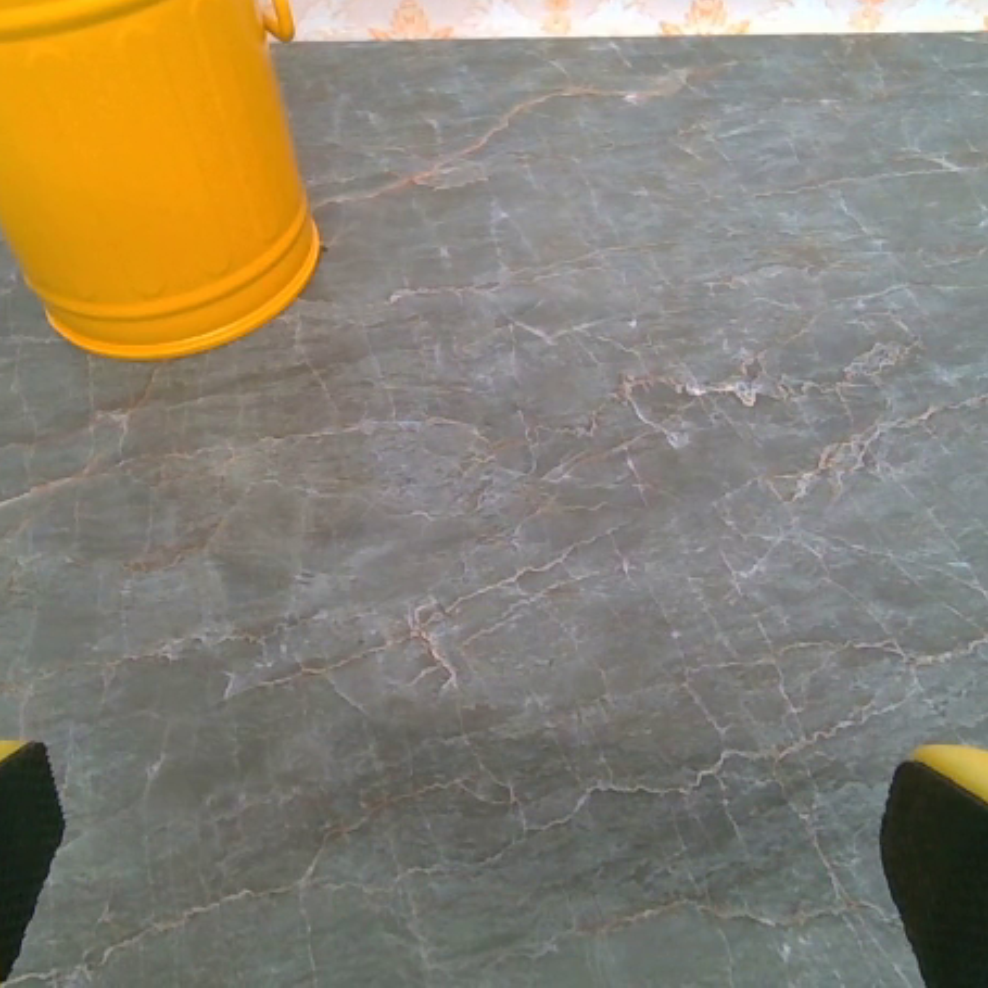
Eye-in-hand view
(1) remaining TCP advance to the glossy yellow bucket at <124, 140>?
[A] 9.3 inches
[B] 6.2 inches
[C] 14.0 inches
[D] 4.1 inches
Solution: B
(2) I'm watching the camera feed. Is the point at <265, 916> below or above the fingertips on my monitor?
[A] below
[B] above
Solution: A
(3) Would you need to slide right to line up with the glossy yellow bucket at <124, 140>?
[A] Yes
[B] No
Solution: B
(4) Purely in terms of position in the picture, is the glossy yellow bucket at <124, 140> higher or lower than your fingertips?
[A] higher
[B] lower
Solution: A
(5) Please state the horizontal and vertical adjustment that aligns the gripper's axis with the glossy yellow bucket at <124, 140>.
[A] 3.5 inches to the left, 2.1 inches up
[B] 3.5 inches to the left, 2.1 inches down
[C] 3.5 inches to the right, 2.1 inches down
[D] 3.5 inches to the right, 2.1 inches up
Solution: A
